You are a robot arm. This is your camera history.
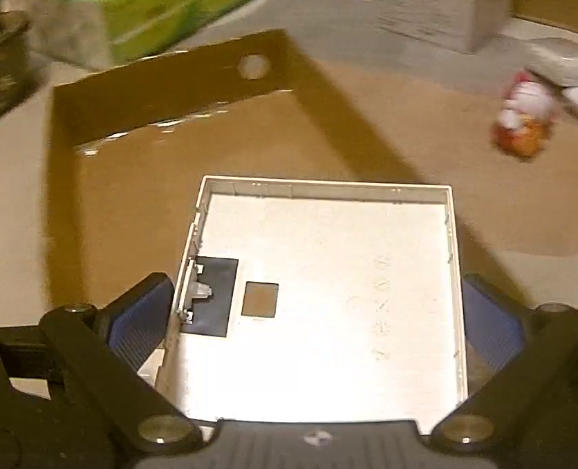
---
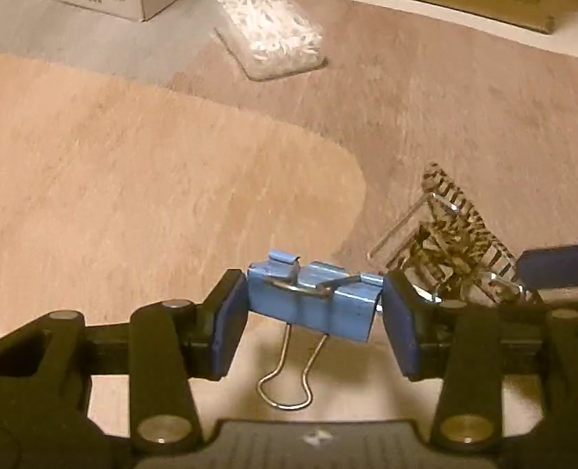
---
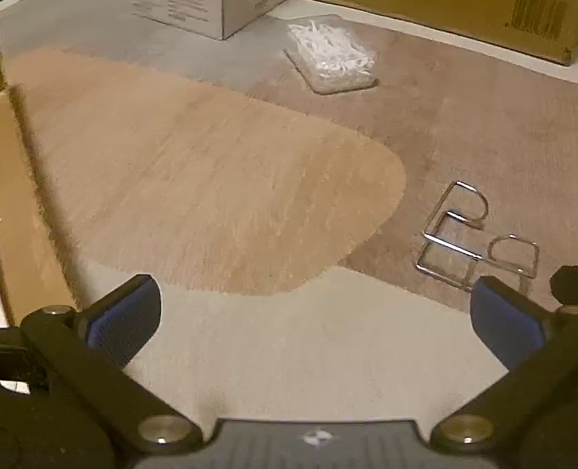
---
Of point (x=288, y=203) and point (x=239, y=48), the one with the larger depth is point (x=239, y=48).
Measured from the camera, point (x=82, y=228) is 29.3 cm away.
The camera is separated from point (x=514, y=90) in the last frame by 42.7 cm.
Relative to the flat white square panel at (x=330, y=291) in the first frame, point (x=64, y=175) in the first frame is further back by 20.2 cm.
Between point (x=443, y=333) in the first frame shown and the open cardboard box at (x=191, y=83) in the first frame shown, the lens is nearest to point (x=443, y=333) in the first frame shown.
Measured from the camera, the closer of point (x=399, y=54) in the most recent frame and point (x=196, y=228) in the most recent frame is point (x=196, y=228) in the most recent frame.
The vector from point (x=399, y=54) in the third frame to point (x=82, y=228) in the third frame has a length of 32.6 cm.
